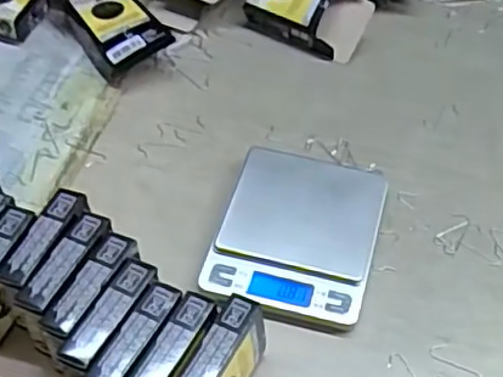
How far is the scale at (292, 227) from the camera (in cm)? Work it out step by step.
Endpoints: (222, 217), (374, 255)
Actual size ~ 10.5 cm
Size in the image = sqrt((374 - 222)**2 + (255 - 217)**2) = 157 px
Focal length ~ 700 px
Depth = focal length * actual size / size in the image = 700 * 10.5 / 157 = 46.8 cm
